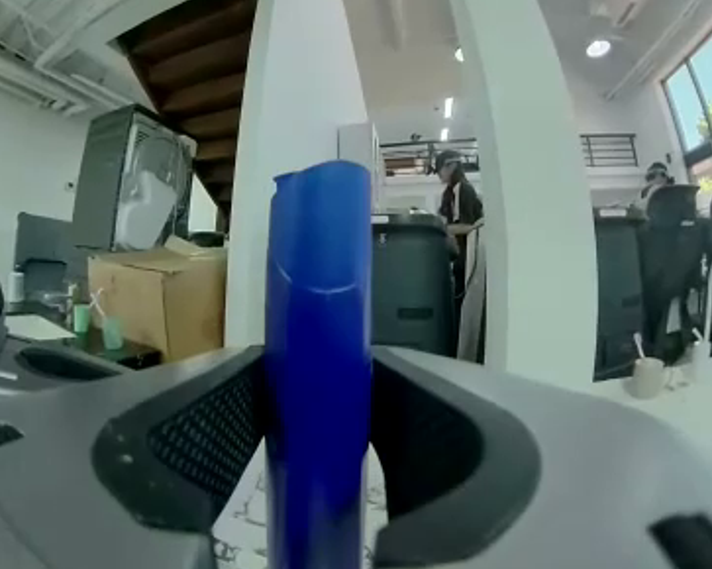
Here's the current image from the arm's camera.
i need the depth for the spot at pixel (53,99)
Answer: ~62.6 inches.
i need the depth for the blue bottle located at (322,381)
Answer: ~3.3 inches.
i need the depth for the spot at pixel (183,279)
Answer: ~33.9 inches.
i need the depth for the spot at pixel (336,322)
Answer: ~3.2 inches.
